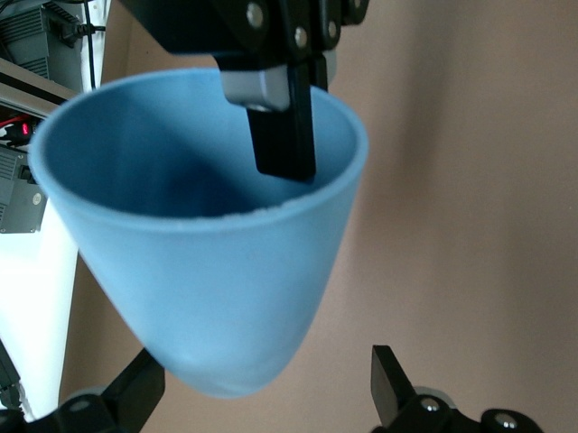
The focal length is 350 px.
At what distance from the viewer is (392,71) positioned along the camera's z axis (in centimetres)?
38.9

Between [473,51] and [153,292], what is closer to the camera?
[153,292]

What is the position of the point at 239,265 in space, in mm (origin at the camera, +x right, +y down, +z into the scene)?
(-14, 12, 96)

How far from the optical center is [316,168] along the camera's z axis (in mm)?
147

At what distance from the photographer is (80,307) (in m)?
0.472

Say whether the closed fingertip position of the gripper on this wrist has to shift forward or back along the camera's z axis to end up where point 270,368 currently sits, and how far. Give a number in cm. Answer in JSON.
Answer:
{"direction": "back", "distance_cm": 2.2}

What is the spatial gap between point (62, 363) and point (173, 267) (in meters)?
0.512

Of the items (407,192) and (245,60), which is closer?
(245,60)

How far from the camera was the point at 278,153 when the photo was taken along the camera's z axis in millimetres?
141

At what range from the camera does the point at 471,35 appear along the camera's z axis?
0.372 m

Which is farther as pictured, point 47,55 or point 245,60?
point 47,55

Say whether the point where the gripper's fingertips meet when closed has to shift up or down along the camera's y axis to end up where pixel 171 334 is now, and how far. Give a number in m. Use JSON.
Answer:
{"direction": "up", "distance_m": 0.025}

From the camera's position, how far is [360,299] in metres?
0.393

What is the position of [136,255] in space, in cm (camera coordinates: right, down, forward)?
(-4.1, 0.9, 9.2)

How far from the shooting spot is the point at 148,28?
0.105 meters

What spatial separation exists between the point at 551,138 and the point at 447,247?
15.1 cm

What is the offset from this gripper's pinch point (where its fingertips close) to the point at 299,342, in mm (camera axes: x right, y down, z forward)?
(14, -11, -16)

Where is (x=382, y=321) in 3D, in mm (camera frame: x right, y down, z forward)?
(101, 112, 387)

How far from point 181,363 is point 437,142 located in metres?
0.348

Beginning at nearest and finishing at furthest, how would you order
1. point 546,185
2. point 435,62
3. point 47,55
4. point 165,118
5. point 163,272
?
point 163,272 → point 165,118 → point 546,185 → point 435,62 → point 47,55

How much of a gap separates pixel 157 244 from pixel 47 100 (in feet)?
1.308

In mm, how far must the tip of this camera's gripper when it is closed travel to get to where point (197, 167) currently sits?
94

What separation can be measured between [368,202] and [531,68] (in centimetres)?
21.4

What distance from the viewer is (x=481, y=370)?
14.37 inches

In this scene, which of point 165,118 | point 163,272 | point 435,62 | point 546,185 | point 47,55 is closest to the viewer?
point 163,272

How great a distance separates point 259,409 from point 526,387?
29.1 cm

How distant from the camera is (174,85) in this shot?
5.75 inches
